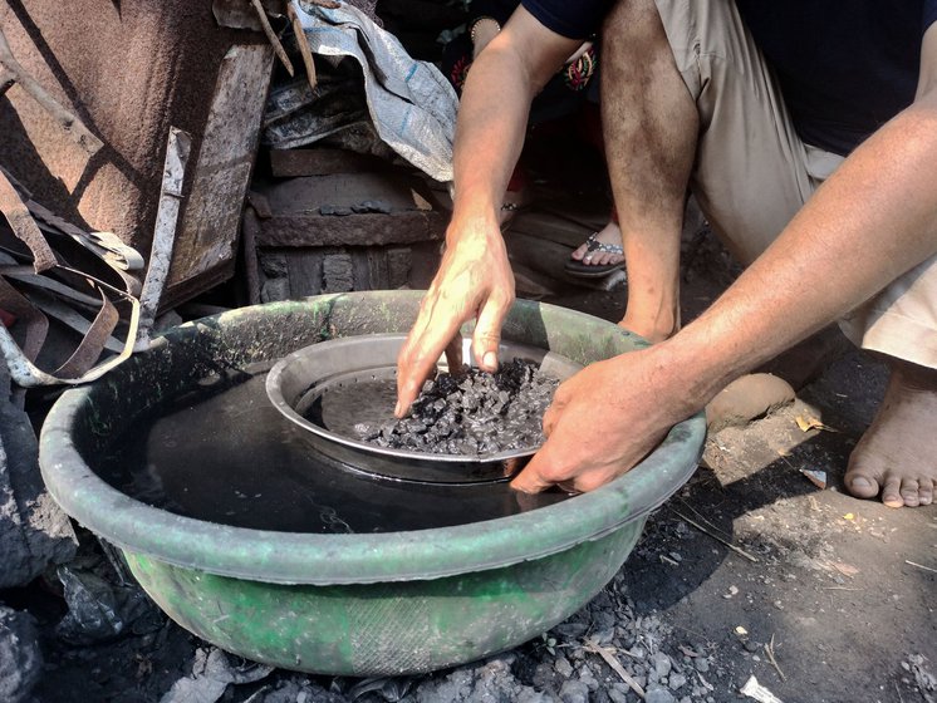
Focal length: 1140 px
[request] Please, the length of the pile of coal seen at [472, 412]? Use feet. Tell me briefly.
[reply] About 0.6 ft.
[request] Distance between the pile of coal seen at [472, 412] and the wooden plank seen at [222, 168] please
Use feet. Tell me briefly.
[reply] Estimated: 1.5 ft.
[request] What's the camera's distance to the sandal? Use feet. Tell me briefly.
[reply] Close to 5.6 ft.
[request] Identify whichever of the wooden plank seen at [222, 168] and the pile of coal seen at [472, 412] lies farther from the camera. Tell me briefly.
[reply] The wooden plank is the more distant one.
